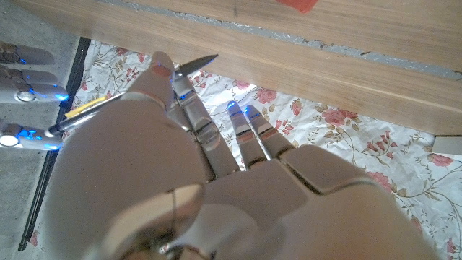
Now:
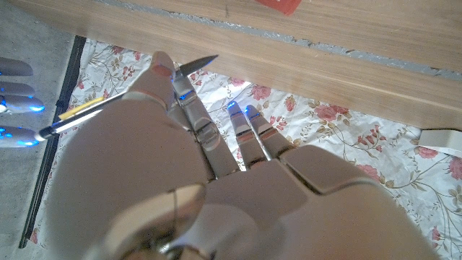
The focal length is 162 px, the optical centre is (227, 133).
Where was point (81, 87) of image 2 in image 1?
[85, 88]
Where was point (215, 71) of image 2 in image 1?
[220, 73]
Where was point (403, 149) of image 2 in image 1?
[415, 156]
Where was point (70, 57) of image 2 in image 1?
[74, 58]
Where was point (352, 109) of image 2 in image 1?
[361, 114]
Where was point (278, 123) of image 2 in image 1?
[284, 127]
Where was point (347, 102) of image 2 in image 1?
[356, 107]
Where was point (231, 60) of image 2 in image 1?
[237, 62]
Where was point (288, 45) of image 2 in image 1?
[298, 47]
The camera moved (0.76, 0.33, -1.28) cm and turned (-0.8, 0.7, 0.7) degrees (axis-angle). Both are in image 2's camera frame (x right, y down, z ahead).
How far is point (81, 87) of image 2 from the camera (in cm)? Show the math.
In image 1: (85, 88)
Lens distortion: small
With the camera's turn undone = (85, 88) rotated by (0.8, -0.7, -0.7) degrees = (80, 87)
Parallax in x = 80 - 81 = -1 px, too small to triangulate
Depth ≈ 65.0 cm
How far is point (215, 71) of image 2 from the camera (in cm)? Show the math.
In image 1: (220, 73)
Lens distortion: small, but non-square pixels can throw off triangulation
Depth ≈ 53.1 cm
